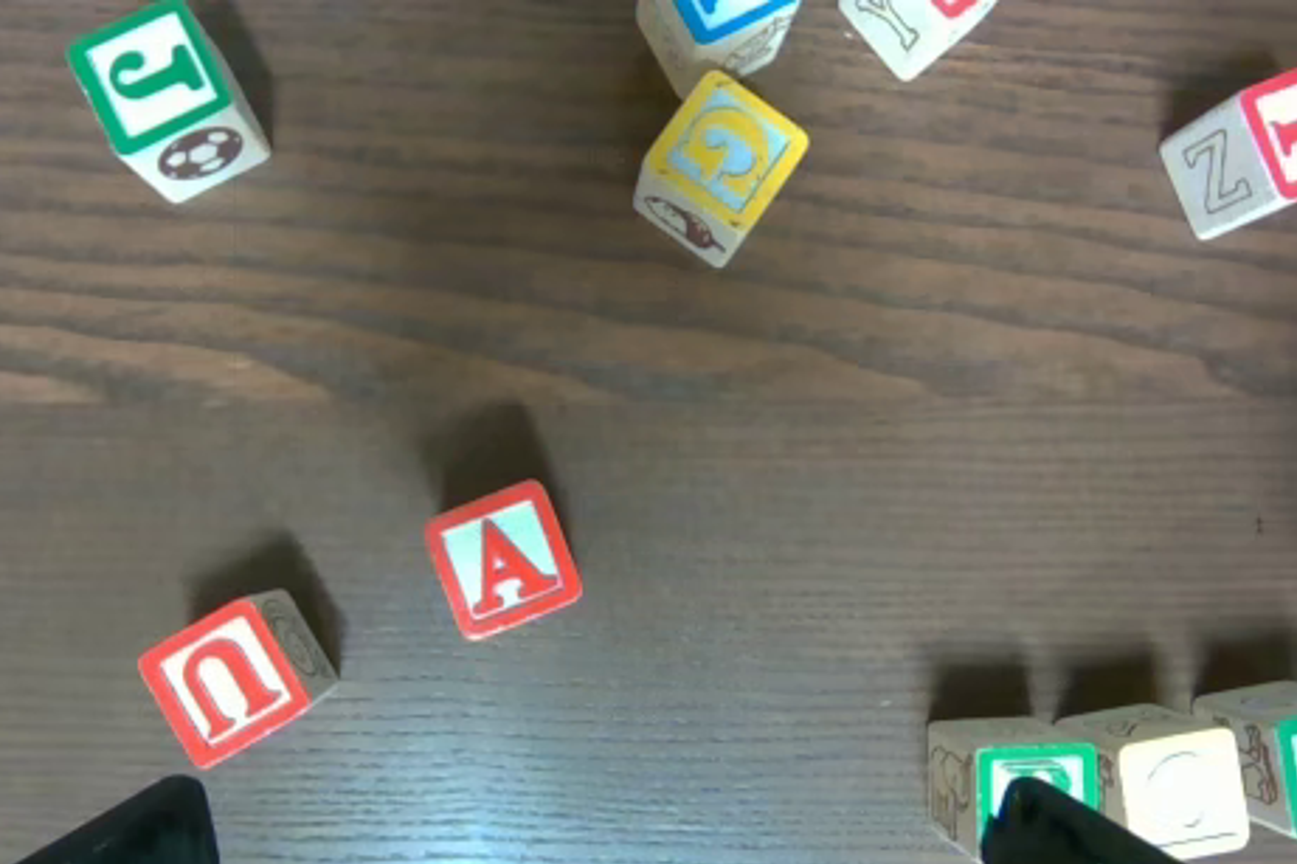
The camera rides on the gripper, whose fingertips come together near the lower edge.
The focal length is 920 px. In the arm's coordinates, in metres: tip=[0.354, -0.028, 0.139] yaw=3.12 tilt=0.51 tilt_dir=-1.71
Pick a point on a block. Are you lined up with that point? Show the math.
Block: at (153, 74)
Spot straight below the gripper: (554, 663)
Offset right in the picture ≈ -0.095 m
Offset up in the picture ≈ 0.140 m
Picture right, in the arm's axes = (cos(yaw), sin(yaw)) = (cos(3.12), sin(3.12)) = (-1.000, 0.022)
Picture up, in the arm's axes = (-sin(yaw), cos(yaw)) = (-0.022, -1.000)
Move = offset right * picture right + offset up * picture up = -0.095 * (-1.000, 0.022) + 0.140 * (-0.022, -1.000) = (0.092, -0.142) m
Target = tip + move = (0.354, -0.028) + (0.092, -0.142) = (0.446, -0.170) m
Distance to move = sqrt(0.092^2 + (-0.142)^2) = 0.169 m
Lined up (within 0.02 m)? 0.169 >= 0.02, so no
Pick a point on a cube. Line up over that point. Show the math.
Cube: at (1284, 139)
Spot straight below the gripper: (554, 663)
Offset right in the picture ≈ 0.177 m
Offset up in the picture ≈ 0.132 m
Picture right, in the arm's axes = (cos(yaw), sin(yaw)) = (cos(3.12), sin(3.12)) = (-1.000, 0.022)
Picture up, in the arm's axes = (-sin(yaw), cos(yaw)) = (-0.022, -1.000)
Move = offset right * picture right + offset up * picture up = 0.177 * (-1.000, 0.022) + 0.132 * (-0.022, -1.000) = (-0.180, -0.128) m
Target = tip + move = (0.354, -0.028) + (-0.180, -0.128) = (0.174, -0.156) m
Distance to move = sqrt((-0.180)^2 + (-0.128)^2) = 0.221 m
Lined up to begin with (within 0.02 m)? 0.221 >= 0.02, so no
